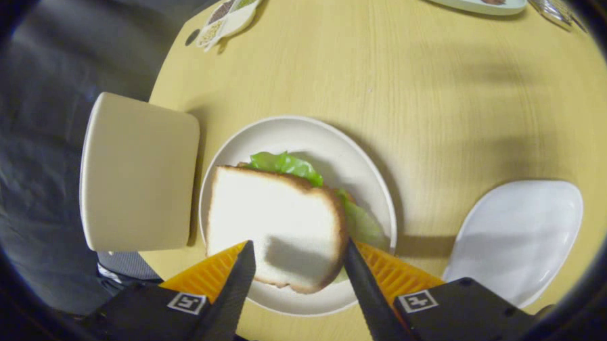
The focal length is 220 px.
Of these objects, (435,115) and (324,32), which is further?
(324,32)

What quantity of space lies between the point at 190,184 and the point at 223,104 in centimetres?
13.9

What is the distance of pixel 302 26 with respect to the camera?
0.24 m

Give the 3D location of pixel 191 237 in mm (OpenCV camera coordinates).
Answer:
(-174, 121, 302)

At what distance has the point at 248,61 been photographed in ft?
0.91

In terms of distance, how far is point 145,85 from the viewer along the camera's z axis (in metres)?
0.56

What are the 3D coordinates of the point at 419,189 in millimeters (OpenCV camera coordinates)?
(92, 18, 160)

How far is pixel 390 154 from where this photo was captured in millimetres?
175

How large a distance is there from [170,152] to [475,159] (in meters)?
0.34

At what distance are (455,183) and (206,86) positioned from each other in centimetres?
37.3

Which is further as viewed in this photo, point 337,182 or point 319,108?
point 319,108

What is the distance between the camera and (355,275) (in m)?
0.11

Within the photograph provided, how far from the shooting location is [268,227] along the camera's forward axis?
0.16m

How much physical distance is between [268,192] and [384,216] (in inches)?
3.46

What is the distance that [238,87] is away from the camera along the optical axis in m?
0.28

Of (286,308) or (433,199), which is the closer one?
(433,199)

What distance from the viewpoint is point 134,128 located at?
0.20 meters

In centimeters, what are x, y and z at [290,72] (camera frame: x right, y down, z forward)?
(-1.6, -13.1, 23.6)

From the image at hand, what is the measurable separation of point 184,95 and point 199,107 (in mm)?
81

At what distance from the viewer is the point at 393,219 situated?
0.14 meters

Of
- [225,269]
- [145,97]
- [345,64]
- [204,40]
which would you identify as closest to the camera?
[225,269]

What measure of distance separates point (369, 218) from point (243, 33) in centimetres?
36.6

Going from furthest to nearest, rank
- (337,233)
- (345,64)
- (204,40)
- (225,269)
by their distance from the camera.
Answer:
1. (204,40)
2. (345,64)
3. (337,233)
4. (225,269)
